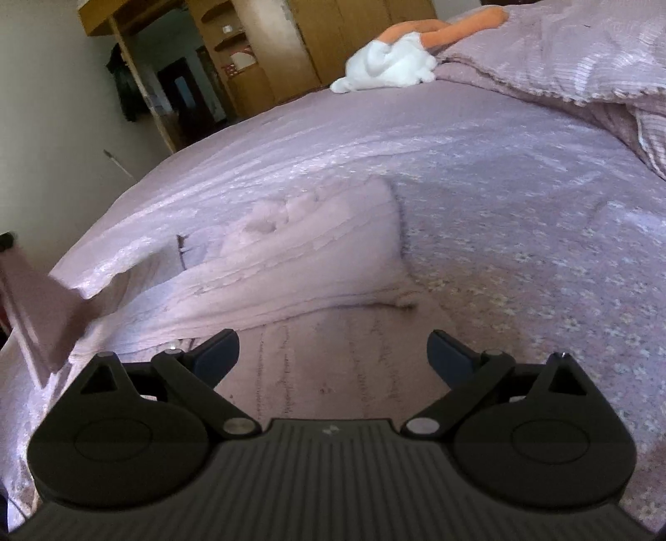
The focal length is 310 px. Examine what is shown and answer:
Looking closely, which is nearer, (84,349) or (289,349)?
(289,349)

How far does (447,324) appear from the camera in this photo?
185mm

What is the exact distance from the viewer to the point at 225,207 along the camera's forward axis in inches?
18.65

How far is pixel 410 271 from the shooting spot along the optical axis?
0.23 m

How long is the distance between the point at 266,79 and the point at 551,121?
2693 mm

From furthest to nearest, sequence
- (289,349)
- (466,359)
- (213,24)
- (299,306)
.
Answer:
(213,24) → (299,306) → (289,349) → (466,359)

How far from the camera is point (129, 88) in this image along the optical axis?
2147 millimetres

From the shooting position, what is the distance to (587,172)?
9.75 inches

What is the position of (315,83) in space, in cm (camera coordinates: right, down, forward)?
(-14.9, -156.1, 241.1)

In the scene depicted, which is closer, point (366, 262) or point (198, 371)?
point (198, 371)

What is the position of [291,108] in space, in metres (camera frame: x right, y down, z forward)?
(-0.161, -0.609, 1.131)

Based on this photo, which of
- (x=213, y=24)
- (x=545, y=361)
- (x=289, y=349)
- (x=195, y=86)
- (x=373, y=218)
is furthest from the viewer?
(x=195, y=86)

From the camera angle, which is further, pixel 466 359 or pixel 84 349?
pixel 84 349

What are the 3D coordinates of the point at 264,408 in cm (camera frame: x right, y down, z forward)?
(-4.3, 9.4, 18.1)

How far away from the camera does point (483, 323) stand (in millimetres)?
176

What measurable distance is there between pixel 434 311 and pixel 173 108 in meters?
3.82

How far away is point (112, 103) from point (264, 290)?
10.482ft

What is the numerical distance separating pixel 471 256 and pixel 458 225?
4.2 cm

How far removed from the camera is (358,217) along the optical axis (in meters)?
0.29

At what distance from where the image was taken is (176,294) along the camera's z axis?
0.31 meters

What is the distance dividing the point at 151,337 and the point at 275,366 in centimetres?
15.4

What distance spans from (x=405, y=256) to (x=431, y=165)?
0.17 meters

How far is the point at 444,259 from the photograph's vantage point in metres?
0.23
